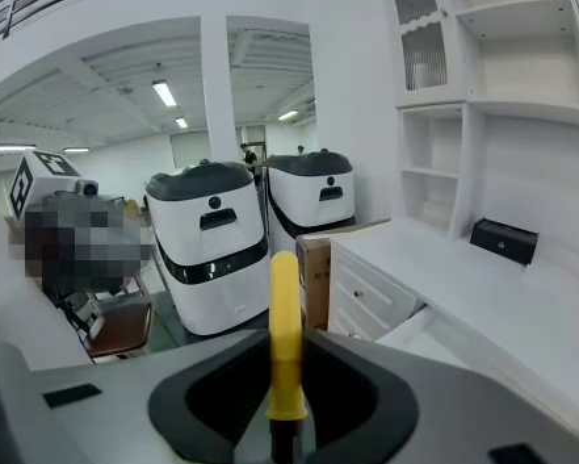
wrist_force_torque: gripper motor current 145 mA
<question>Please determine whether pixel (134, 354) is closer to the camera than pixel (210, 122). True or false?</question>
<answer>true</answer>
<question>Pixel (166, 129) nearer to the lens than the point at (284, 327)? True or false?</question>
<answer>false</answer>
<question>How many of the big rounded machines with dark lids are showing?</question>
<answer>Two of them.</answer>
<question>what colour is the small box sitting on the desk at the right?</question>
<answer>The small box on the desk is black.</answer>
<question>Who's closer to the camera, pixel (150, 103) or pixel (272, 334)? Tell me briefly.</question>
<answer>Pixel (272, 334), I think.</answer>
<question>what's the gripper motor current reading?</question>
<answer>The gripper motor current is 145 mA.</answer>
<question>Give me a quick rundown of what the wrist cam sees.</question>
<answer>The gripper is holding an upright yellow stick-like object in front of a white desk with drawers and shelves. Behind it are two bulky white machines with dark tops, a cardboard box and a brown-seated chair. The room is white with strip lights on the ceiling, and a patch on the left is pixelated.</answer>
<question>What's the depth to pixel (339, 207)? Report lengths in cm. Tell me briefly.</question>
<answer>About 114 cm.</answer>
